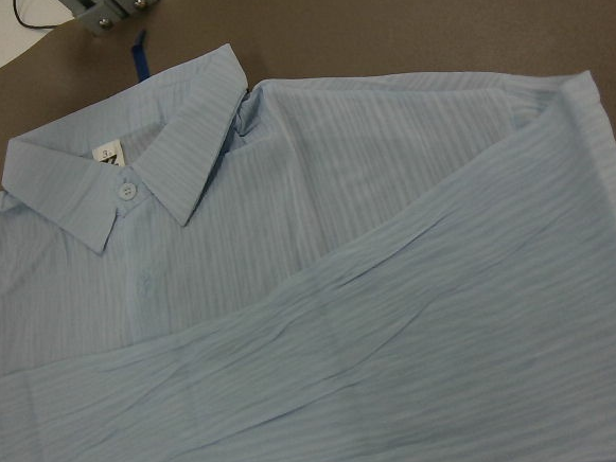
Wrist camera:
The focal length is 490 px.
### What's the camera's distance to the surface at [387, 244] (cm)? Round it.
Roughly 27 centimeters from the viewpoint.

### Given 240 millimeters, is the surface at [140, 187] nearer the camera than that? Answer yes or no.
no

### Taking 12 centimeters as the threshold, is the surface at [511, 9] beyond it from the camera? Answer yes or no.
yes

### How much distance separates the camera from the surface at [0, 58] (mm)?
Roughly 604 millimeters.

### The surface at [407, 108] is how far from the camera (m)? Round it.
0.29 meters, roughly.

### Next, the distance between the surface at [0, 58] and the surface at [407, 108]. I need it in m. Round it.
approx 0.56 meters

